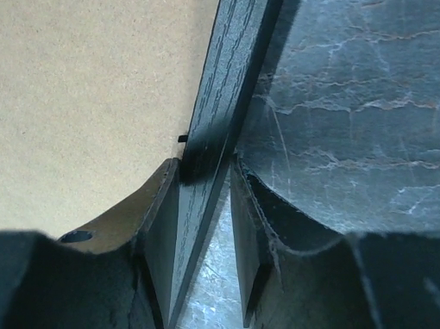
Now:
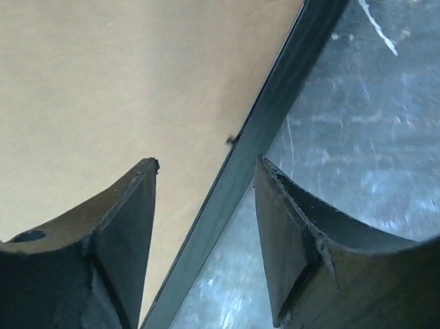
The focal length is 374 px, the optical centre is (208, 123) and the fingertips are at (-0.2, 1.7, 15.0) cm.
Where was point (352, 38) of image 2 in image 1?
out of view
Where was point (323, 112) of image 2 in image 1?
[320, 95]
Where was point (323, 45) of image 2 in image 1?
out of view
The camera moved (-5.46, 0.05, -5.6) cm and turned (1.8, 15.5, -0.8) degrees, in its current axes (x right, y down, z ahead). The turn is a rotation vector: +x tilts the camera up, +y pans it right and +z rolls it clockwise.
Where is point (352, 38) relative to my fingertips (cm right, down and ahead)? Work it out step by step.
Same point in image 1: out of view, so can't triangulate
Depth ≈ 17.0 cm
Right of the camera = (x - centre x) × depth / focal length = (352 - 208) × 17.0 / 374 = 6.5 cm
Down from the camera = (y - centre y) × depth / focal length = (38 - 123) × 17.0 / 374 = -3.9 cm
From the fingertips = (right, down, depth) - fingertips = (6.5, -3.9, 17.0) - (-0.2, 1.7, 15.0) = (6.7, -5.6, 2.0) cm
If I closed now, would that point be between the fingertips? no
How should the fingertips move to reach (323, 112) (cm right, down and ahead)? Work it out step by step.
Same point in image 1: (320, 95)
Lens distortion: small
Without the rotation = (320, 95) rotated by (-1.8, -15.5, 0.8) degrees = (216, 109)
Disparity in x = 216 - 323 = -107 px
Pixels from centre = 216 - 208 = 8 px
Depth = (focal length × move right - pixels from centre × move ahead) / disparity = (374 × (-5.46) - 8 × (-5.6)) / (-107) = (-2042.04 - (-44.8)) / (-107) = -1997.24 / (-107) = 18.7 cm
Right of the camera = (x - centre x) × depth / focal length = (323 - 208) × 18.7 / 374 = 5.8 cm
Down from the camera = (y - centre y) × depth / focal length = (112 - 123) × 18.7 / 374 = -0.5 cm
From the fingertips = (right, down, depth) - fingertips = (5.8, -0.5, 18.7) - (-0.2, 1.7, 15.0) = (6.0, -2.2, 3.7) cm
If I closed now, would that point be between the fingertips? no
